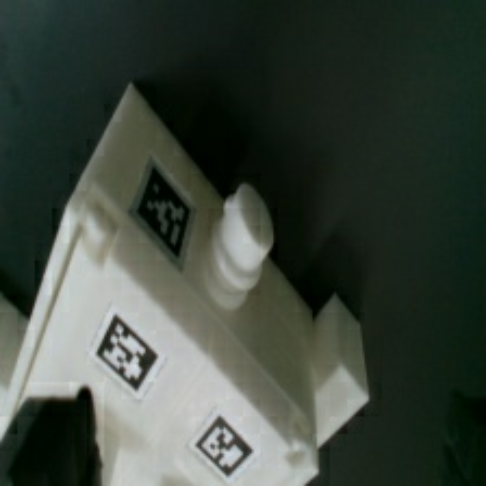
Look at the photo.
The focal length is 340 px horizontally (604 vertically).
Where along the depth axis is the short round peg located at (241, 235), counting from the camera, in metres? roughly 0.140 metres
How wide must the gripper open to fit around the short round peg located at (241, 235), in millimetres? roughly 24 millimetres
